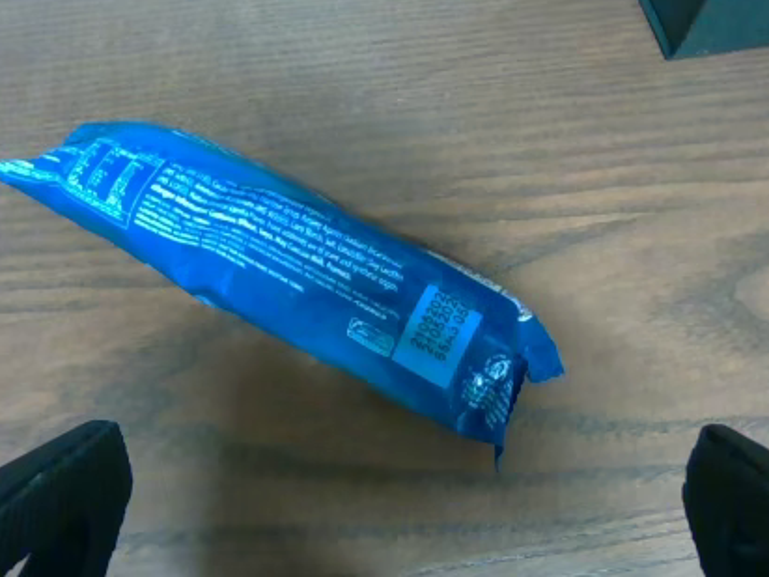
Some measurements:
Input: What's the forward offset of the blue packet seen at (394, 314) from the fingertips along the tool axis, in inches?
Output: approx. 2.7 inches
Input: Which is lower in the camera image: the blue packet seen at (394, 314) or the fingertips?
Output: the fingertips
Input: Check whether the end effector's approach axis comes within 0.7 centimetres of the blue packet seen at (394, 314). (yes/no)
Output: no
